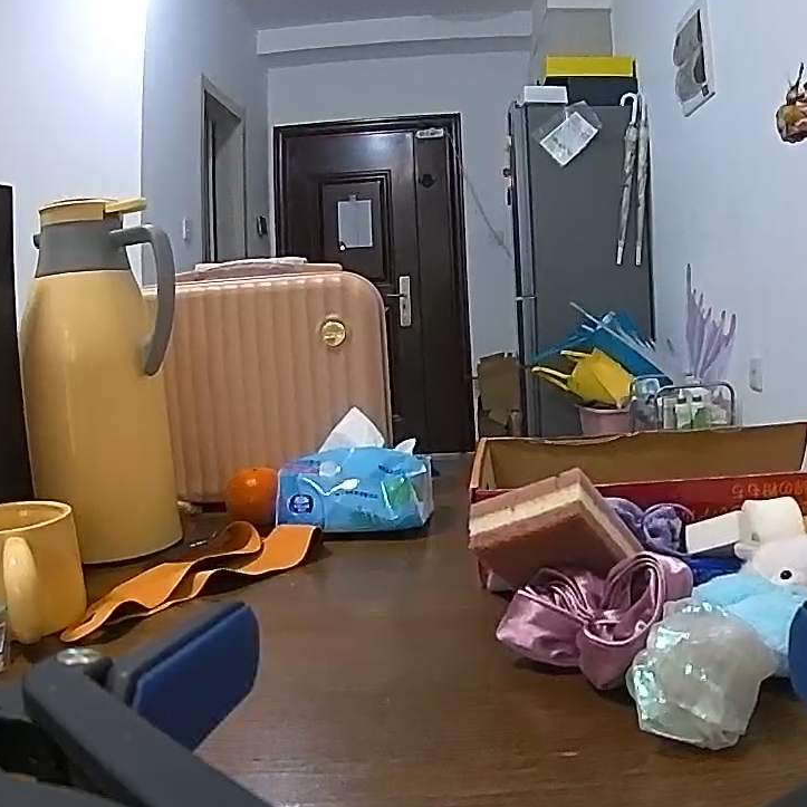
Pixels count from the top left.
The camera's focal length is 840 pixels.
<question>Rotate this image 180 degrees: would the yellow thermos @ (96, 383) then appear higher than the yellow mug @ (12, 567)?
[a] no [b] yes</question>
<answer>a</answer>
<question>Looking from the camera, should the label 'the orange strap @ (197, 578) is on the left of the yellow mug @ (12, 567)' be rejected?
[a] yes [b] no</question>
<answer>a</answer>
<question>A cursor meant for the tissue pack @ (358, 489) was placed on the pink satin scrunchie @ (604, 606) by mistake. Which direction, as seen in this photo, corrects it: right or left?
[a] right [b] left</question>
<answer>b</answer>
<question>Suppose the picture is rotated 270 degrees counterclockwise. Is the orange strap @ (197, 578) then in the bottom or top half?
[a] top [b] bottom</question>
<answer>a</answer>
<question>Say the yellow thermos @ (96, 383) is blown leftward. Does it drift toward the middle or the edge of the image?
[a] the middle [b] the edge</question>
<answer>b</answer>
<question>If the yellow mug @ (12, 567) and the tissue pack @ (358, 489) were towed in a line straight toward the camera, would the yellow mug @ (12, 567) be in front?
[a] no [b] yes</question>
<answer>b</answer>
